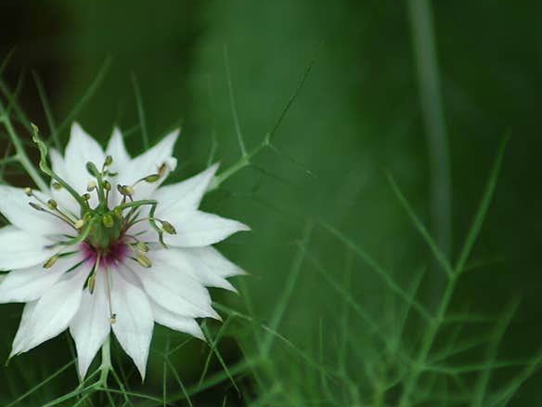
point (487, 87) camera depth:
26.4 centimetres
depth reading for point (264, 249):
24.6 centimetres
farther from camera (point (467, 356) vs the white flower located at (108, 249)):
Point (467, 356)
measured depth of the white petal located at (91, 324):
19.0 centimetres
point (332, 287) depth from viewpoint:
25.1 centimetres
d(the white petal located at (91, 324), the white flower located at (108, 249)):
1.2 centimetres
